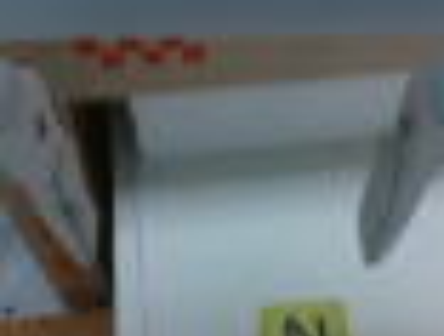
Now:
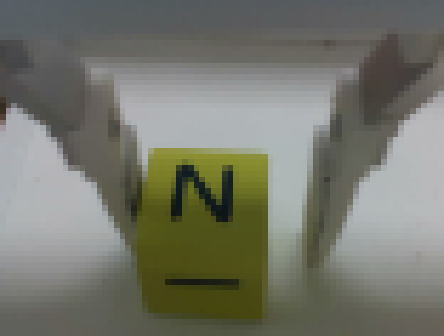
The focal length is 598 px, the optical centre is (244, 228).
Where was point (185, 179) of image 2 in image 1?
[291, 330]
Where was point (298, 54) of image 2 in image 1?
[324, 157]
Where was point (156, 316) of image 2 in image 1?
out of view
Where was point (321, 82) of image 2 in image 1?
[347, 185]
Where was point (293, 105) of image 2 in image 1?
[330, 210]
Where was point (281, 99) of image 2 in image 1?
[320, 206]
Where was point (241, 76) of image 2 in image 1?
[285, 187]
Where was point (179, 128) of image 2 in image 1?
[249, 245]
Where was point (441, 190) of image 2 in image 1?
out of view
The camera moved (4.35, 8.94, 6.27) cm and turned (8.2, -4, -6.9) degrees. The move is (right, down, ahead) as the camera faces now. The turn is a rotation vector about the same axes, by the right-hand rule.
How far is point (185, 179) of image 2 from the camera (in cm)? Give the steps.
Same point in image 1: (291, 330)
Lens distortion: small
Without the rotation = (291, 330) rotated by (-8.2, 4, 6.9) degrees = (317, 430)
Disparity in y = 430 - 179 = 251 px
Pixels from centre = 430 - 228 = 202 px
Depth = (focal length * move down - pixels from centre * move ahead) / disparity = (598 * 8.94 - 202 * 6.27) / 251 = (5346.12 - 1266.54) / 251 = 4079.58 / 251 = 16.3 cm
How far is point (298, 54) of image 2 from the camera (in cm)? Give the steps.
Same point in image 1: (324, 157)
Lens distortion: small
Without the rotation = (324, 157) rotated by (-8.2, 4, 6.9) degrees = (369, 255)
Disparity in y = 255 - 54 = 201 px
Pixels from centre = 255 - 228 = 27 px
Depth = (focal length * move down - pixels from centre * move ahead) / disparity = (598 * 8.94 - 27 * 6.27) / 201 = (5346.12 - 169.29) / 201 = 5176.83 / 201 = 25.8 cm
